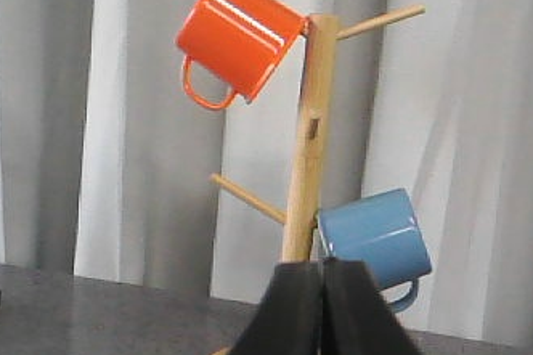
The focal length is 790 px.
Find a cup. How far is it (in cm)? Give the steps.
Position in the image: (238, 32)
Opposite edges: (187, 17), (272, 73)
Apparent size = sqrt((272 - 187)**2 + (73 - 17)**2) = 102 px
True size ~ 6.8 cm
Distance = focal length * true size / apparent size = 790 * 6.8 / 102 = 52.7 cm
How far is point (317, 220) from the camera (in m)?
0.59
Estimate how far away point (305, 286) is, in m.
0.10
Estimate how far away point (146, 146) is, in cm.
74.9
